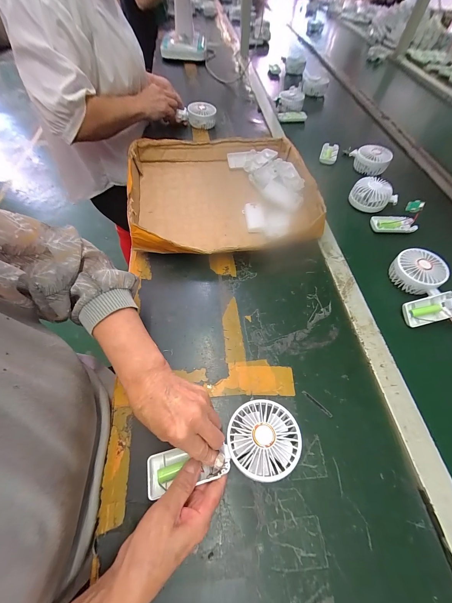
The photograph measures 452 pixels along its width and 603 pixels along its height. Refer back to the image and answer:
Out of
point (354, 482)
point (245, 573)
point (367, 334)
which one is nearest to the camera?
point (245, 573)

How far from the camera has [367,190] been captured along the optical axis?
54.4 cm

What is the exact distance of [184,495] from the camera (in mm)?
217

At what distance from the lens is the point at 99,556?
230mm

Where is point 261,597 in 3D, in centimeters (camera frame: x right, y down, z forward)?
(3.8, 31.6, 21.4)

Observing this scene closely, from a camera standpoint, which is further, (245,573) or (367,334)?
(367,334)

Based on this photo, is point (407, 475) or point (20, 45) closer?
point (407, 475)

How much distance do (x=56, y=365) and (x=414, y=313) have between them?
1.762 feet

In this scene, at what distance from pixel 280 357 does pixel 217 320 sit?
0.124 metres

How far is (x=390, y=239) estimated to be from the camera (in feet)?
1.924

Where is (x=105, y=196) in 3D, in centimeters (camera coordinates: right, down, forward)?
(-39.4, -33.7, 79.3)

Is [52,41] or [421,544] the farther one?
[52,41]

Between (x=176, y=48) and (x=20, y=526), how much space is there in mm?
1435

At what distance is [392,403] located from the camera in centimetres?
31.8

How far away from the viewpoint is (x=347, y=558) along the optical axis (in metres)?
0.232

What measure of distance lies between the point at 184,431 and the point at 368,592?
273 mm

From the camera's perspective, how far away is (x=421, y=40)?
1207 millimetres

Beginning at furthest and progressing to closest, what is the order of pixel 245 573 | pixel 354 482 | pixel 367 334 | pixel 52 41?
pixel 52 41 → pixel 367 334 → pixel 354 482 → pixel 245 573

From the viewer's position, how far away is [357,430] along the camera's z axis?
0.993 ft

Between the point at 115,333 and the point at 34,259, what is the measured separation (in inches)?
4.30

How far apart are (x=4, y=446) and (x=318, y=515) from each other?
0.334m

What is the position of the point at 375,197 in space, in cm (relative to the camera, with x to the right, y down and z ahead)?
(34.5, -23.1, 53.2)

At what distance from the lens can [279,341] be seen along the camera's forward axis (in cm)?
37.8
